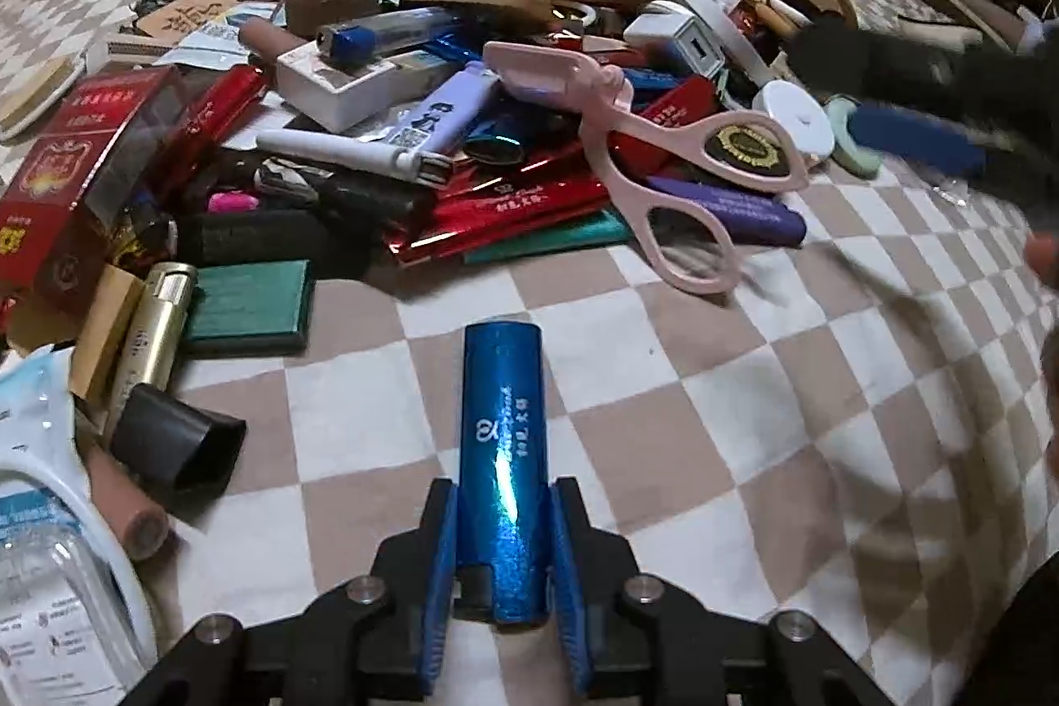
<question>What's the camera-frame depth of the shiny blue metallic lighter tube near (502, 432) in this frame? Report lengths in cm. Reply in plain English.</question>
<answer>Relative to the camera, the shiny blue metallic lighter tube near (502, 432) sits at a depth of 12.5 cm.</answer>
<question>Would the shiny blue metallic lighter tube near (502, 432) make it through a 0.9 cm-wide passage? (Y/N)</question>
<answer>N</answer>
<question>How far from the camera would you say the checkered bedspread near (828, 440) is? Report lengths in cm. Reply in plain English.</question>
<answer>The checkered bedspread near (828, 440) is at a depth of 14.3 cm.</answer>
